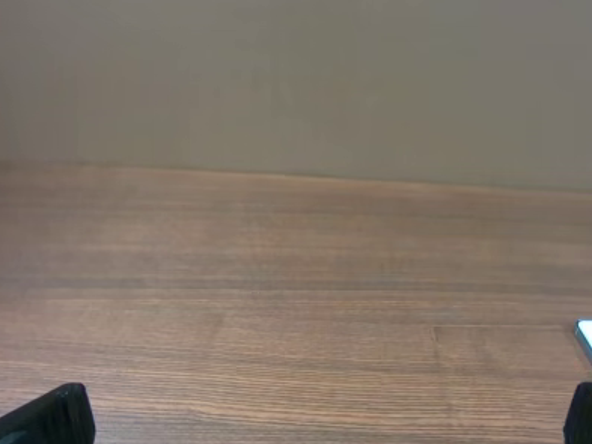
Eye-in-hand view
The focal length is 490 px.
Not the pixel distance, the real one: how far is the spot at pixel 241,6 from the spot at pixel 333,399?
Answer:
Somewhere around 43.7 centimetres.
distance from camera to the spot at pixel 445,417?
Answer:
Its depth is about 29.9 centimetres.
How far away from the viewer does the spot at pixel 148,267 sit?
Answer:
Estimated at 44.8 centimetres.
